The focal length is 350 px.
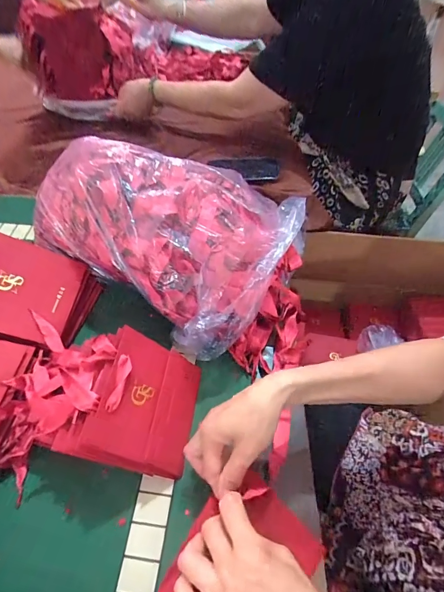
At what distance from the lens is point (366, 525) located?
0.476 meters

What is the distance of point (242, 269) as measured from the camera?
49.0 centimetres

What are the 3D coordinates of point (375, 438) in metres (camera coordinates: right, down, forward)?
(0.224, 0.209, 0.513)

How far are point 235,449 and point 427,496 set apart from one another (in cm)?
26.4

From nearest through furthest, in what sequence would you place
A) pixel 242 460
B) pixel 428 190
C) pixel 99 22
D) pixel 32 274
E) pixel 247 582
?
pixel 247 582, pixel 242 460, pixel 32 274, pixel 99 22, pixel 428 190

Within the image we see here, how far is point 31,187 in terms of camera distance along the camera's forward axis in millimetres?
749

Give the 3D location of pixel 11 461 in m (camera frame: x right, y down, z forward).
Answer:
(-0.253, 0.199, 0.412)

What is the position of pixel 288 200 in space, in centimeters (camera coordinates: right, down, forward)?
(10.0, -14.2, 52.4)

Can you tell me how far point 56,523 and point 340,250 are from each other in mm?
755

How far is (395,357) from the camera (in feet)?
1.269

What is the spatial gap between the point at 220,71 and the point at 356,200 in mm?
643

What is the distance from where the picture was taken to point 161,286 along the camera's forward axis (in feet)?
1.509

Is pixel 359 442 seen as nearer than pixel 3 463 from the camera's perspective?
No

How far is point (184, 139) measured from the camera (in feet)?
3.024

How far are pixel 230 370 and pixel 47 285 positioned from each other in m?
0.295

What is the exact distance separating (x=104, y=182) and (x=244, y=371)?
1.087 feet

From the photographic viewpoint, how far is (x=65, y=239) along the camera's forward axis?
20.57 inches

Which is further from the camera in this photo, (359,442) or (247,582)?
(359,442)

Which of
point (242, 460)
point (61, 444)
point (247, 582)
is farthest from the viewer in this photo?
point (61, 444)

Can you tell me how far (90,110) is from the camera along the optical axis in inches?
37.96

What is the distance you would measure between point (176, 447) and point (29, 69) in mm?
1062

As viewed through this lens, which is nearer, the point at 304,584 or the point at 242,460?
the point at 304,584

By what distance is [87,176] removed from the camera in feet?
1.586
